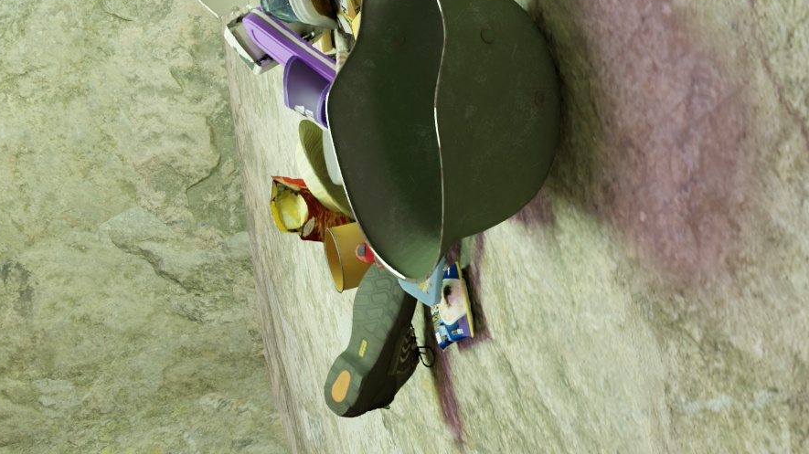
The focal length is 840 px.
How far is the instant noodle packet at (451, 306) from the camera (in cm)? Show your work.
Edge pixels: (447, 267), (460, 341)
Actual size parallel to the image plane ≈ 9.1 cm
Size in pixels = √((460 − 447)² + (341 − 267)²) = 75 px
Depth = focal length × actual size ÷ size in pixels = 840 × 9.1 ÷ 75 = 101.9 cm
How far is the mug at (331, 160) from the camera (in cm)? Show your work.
Edge pixels: (323, 130), (338, 185)
Actual size parallel to the image plane ≈ 8.8 cm
Size in pixels = √((338 − 323)² + (185 − 130)²) = 57 px
Depth = focal length × actual size ÷ size in pixels = 840 × 8.8 ÷ 57 = 129.7 cm
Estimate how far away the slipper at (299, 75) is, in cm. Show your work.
Edge pixels: (254, 8), (325, 127)
Actual size parallel to the image plane ≈ 20.2 cm
Size in pixels = √((325 − 254)² + (127 − 8)²) = 139 px
Depth = focal length × actual size ÷ size in pixels = 840 × 20.2 ÷ 139 = 122.1 cm
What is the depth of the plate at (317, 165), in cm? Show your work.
Edge pixels: (302, 119), (337, 212)
Actual size parallel to the image plane ≈ 15.9 cm
Size in pixels = √((337 − 302)² + (212 − 119)²) = 99 px
Depth = focal length × actual size ÷ size in pixels = 840 × 15.9 ÷ 99 = 134.9 cm
